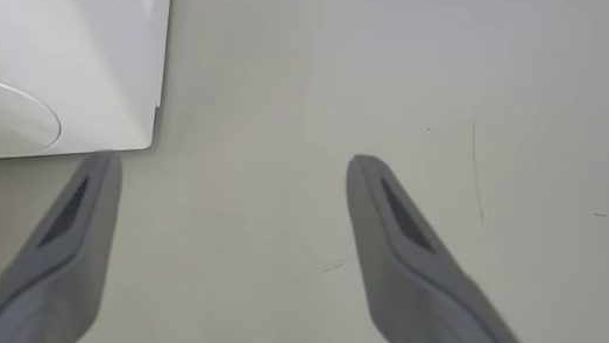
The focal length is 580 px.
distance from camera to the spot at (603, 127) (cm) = 43
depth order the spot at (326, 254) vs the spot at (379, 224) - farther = spot at (326, 254)
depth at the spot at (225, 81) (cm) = 46
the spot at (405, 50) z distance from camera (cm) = 47
